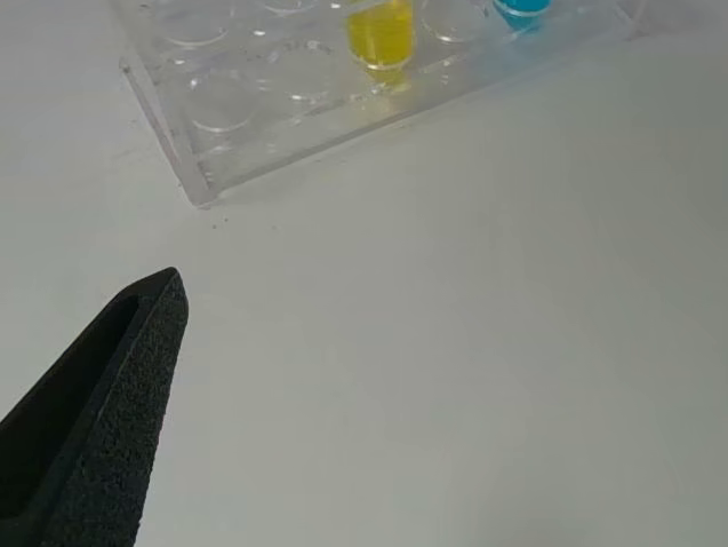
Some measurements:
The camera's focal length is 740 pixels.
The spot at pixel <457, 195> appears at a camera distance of 13.2 inches.
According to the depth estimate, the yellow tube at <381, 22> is 12.6 inches from the camera.
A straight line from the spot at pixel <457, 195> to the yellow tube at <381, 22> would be 3.2 inches long.
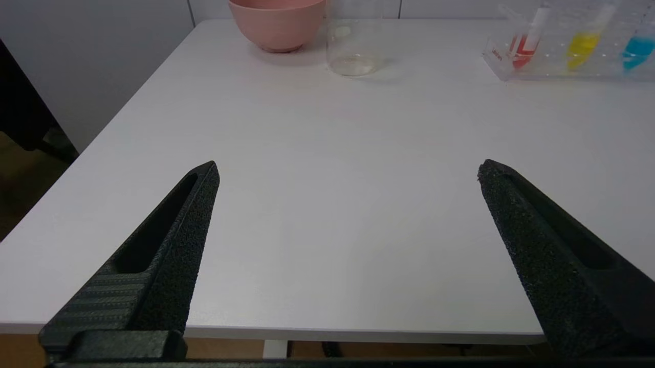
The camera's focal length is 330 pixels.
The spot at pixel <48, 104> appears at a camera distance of 31.8 inches.
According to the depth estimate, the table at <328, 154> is 13.3 inches from the camera.
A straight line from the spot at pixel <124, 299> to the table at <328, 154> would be 11.0 inches long.
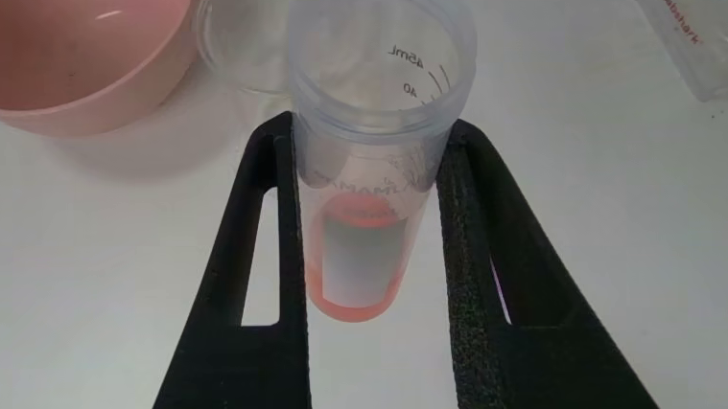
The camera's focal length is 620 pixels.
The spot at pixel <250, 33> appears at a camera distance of 14.8 inches.
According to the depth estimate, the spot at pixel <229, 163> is 13.9 inches from the camera.
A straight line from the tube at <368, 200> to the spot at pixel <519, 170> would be 9.3 inches long.
